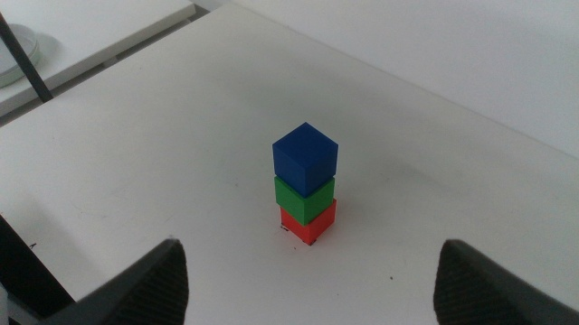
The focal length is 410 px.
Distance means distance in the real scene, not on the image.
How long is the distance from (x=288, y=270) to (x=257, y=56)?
44.5 cm

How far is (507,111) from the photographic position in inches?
23.85

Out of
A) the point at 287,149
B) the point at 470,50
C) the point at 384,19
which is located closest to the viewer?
the point at 287,149

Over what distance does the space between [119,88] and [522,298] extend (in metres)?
0.741

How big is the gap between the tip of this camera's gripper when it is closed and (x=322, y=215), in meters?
0.355

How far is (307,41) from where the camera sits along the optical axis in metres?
0.799

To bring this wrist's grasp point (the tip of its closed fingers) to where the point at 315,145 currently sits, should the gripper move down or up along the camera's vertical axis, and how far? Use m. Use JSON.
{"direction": "up", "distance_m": 0.050}

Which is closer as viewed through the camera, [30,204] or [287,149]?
[287,149]

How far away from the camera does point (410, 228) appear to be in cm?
50.7

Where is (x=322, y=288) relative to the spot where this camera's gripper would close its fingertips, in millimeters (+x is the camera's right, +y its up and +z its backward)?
(36, -107, -340)

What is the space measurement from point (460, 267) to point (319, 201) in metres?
0.341

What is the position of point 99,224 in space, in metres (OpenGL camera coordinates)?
(-0.238, -0.077, -0.531)

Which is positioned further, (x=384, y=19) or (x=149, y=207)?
(x=384, y=19)

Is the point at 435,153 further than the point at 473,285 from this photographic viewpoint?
Yes

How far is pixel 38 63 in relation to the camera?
756 mm

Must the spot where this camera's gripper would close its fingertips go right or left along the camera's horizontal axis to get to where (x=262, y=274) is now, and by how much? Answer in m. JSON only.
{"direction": "left", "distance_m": 0.031}

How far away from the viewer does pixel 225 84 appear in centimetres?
71.9

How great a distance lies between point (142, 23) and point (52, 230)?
488 mm

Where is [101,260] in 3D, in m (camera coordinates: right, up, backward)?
(-0.219, -0.116, -0.495)

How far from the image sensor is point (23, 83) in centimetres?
71.1

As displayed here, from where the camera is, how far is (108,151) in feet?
2.030

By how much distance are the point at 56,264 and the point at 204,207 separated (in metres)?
0.187

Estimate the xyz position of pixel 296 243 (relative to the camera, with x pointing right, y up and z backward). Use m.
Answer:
(0.016, -0.096, -0.497)

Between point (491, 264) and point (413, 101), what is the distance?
0.607 metres

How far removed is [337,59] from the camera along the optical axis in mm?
756

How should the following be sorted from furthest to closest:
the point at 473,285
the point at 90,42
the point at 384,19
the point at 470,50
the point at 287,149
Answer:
the point at 90,42, the point at 384,19, the point at 470,50, the point at 287,149, the point at 473,285

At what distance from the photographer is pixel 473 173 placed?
22.22 inches
